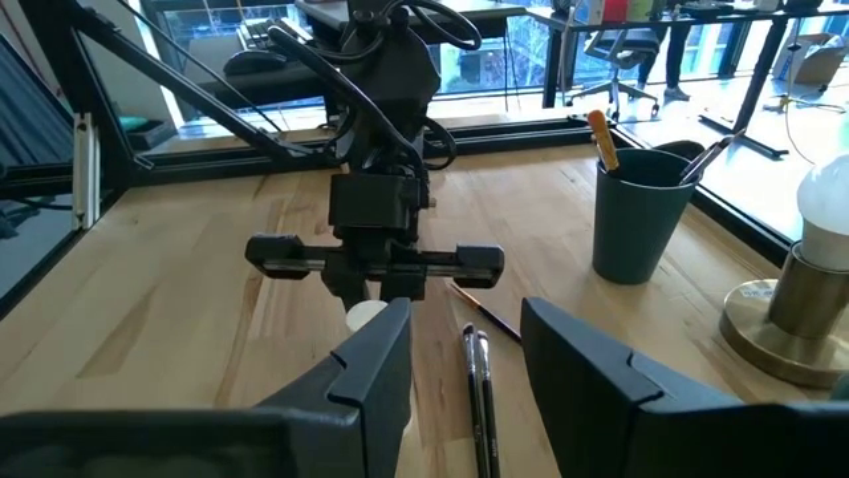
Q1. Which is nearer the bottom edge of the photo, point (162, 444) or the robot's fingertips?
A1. point (162, 444)

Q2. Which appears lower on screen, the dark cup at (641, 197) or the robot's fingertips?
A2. the robot's fingertips

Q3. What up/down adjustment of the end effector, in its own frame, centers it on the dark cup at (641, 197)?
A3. down by 1.3 inches

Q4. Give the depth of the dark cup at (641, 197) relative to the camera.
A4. roughly 13.3 inches

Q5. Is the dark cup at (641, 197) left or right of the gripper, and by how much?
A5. right by 6.0 inches

